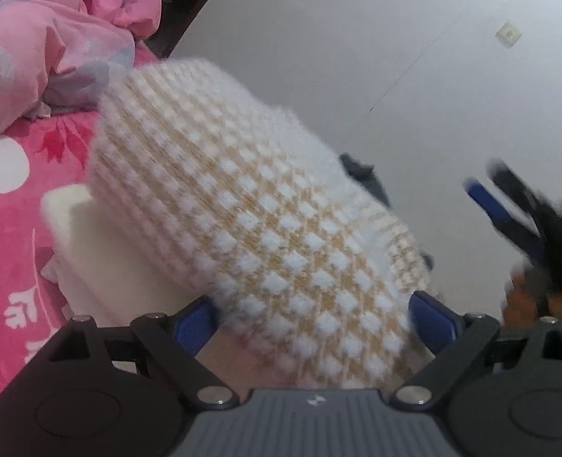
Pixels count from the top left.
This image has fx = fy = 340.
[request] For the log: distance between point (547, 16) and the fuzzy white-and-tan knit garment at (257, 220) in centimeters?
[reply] About 157.2cm
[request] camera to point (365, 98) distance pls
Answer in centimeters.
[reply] About 133.6cm
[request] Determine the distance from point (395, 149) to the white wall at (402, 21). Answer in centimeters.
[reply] About 57.2cm
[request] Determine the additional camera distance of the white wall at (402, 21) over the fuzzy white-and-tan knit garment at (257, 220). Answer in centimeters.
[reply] About 106.1cm
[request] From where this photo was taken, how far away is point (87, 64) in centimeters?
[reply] About 45.3cm
